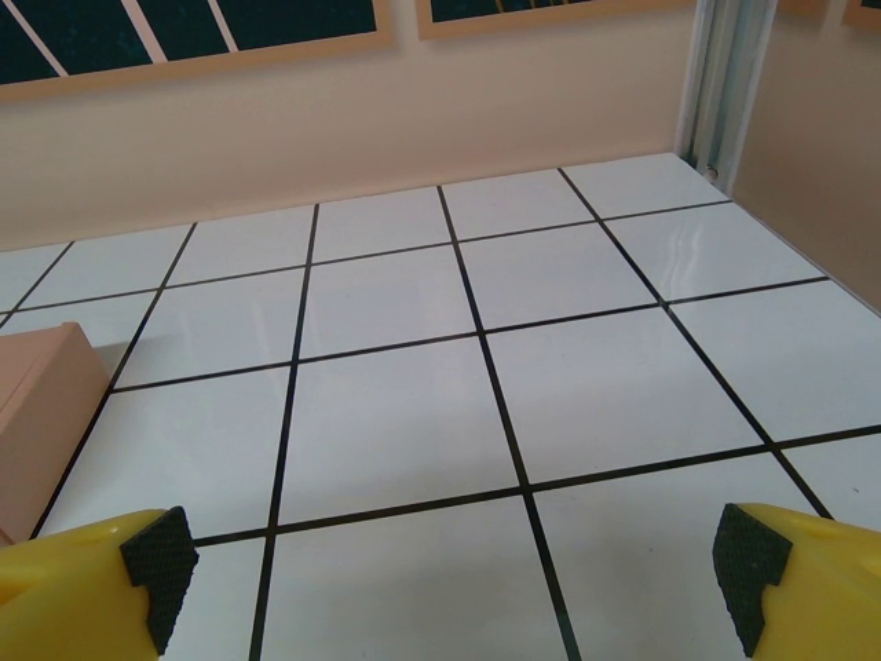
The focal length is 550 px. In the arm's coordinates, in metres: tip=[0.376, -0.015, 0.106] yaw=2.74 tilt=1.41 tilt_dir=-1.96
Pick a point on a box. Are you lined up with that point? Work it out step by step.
Box: pixel (52, 378)
Where the gripper would land if lowered vertically: below the image
Offset right in the image ≈ -0.187 m
Offset up in the image ≈ 0.135 m
Image right, in the arm's axes = (cos(yaw), sin(yaw)) = (cos(2.74), sin(2.74)) = (-0.920, 0.391)
Image up, in the arm's axes = (-sin(yaw), cos(yaw)) = (-0.391, -0.920)
Move = offset right × image right + offset up × image up = -0.187 × (-0.920, 0.391) + 0.135 × (-0.391, -0.920) = (0.119, -0.197) m
Target = tip + move = (0.376, -0.015) + (0.119, -0.197) = (0.495, -0.212) m
Distance to move = √(0.119² + (-0.197)²) = 0.230 m
Lined up (within 0.02 m)? 0.230 ≥ 0.02, so no
